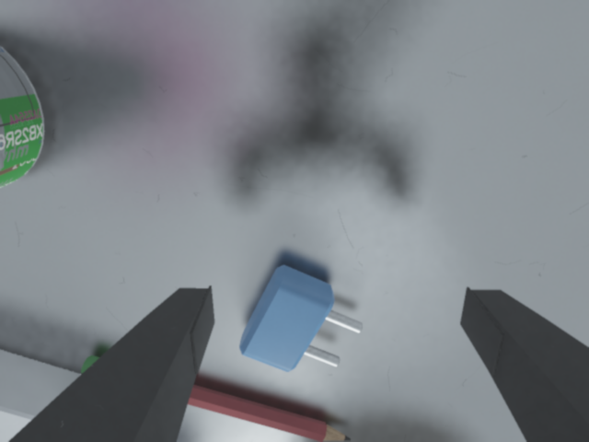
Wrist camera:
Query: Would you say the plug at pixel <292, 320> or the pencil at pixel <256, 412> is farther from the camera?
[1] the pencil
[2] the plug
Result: [1] the pencil
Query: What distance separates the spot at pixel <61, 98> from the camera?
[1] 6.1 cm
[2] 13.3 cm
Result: [2] 13.3 cm
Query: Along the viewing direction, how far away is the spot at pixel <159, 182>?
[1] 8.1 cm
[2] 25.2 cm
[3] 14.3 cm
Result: [3] 14.3 cm
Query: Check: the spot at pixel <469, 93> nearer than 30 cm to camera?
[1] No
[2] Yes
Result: [2] Yes
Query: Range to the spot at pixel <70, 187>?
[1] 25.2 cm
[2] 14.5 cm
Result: [2] 14.5 cm
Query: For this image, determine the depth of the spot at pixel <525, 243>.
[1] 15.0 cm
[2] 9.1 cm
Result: [1] 15.0 cm
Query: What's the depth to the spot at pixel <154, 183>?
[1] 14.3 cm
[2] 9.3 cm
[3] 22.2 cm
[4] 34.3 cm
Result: [1] 14.3 cm
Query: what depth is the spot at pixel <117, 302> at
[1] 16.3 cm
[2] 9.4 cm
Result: [1] 16.3 cm
